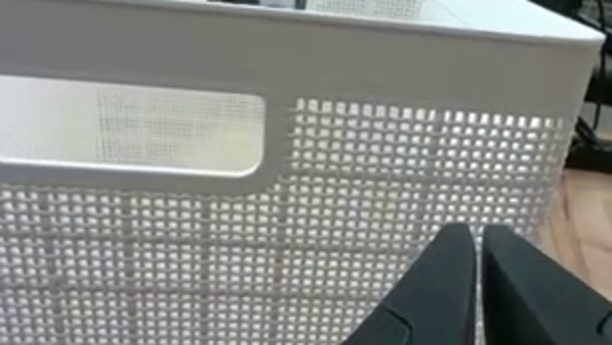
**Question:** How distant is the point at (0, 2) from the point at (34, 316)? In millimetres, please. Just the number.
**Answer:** 83

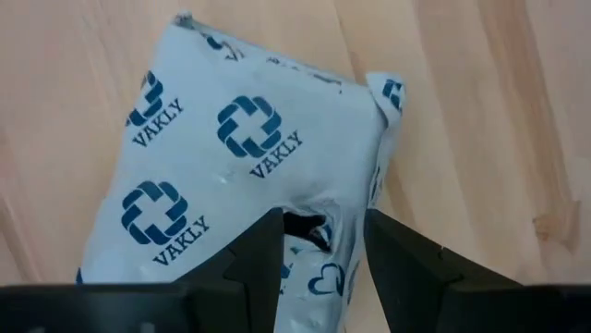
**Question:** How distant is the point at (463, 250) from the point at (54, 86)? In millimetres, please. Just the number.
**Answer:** 243

